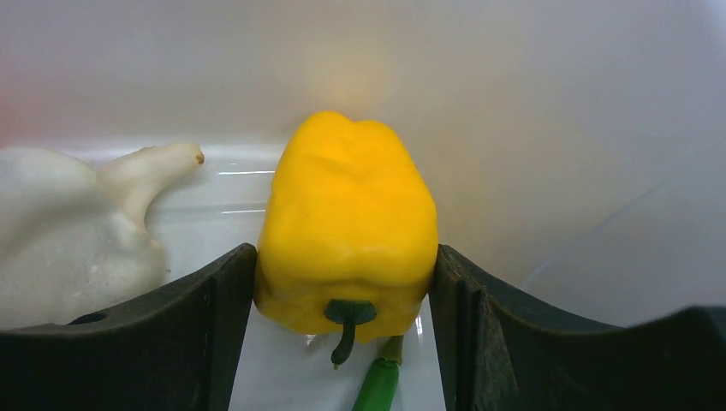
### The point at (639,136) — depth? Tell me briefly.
I'd say 9.5 centimeters.

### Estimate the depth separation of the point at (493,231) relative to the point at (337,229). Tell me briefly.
Close to 3.9 centimeters.

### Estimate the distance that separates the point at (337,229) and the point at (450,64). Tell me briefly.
Looks like 8.1 centimeters.

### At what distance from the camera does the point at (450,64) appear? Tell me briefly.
Roughly 14.5 centimeters.

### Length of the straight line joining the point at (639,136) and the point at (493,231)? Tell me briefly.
Around 6.7 centimeters.

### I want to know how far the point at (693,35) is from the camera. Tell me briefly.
The depth is 8.3 centimeters.

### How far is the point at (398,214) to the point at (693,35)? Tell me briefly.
About 8.5 centimeters.

